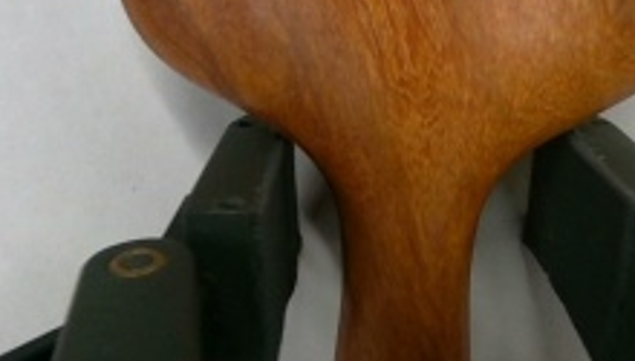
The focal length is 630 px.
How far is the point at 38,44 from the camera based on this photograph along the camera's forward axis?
117 millimetres

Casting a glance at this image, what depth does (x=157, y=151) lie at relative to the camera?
0.114 m

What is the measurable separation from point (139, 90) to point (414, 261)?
64 mm

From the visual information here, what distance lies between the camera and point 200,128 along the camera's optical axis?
0.370 ft

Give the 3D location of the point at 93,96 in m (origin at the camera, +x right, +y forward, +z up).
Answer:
(-0.040, 0.116, 0.015)

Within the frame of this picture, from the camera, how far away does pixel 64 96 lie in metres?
0.116

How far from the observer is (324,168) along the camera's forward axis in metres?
0.078

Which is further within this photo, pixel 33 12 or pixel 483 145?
pixel 33 12

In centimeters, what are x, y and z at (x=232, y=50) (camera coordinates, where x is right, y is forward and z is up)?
(-1.0, 7.5, 1.5)

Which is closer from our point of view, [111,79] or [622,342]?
[622,342]

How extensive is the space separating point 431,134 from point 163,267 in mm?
33

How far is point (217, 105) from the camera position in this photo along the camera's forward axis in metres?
0.113

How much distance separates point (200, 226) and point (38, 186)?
5.7cm

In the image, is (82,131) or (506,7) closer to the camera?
(506,7)

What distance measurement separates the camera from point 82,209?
0.115 m

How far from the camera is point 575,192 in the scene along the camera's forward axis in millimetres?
80

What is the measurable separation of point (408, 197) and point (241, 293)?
0.073ft

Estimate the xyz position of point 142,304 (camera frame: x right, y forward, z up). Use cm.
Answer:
(-1.7, 6.4, -1.2)

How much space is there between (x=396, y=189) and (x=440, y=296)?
0.045 ft

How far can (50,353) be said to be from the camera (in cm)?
7.1
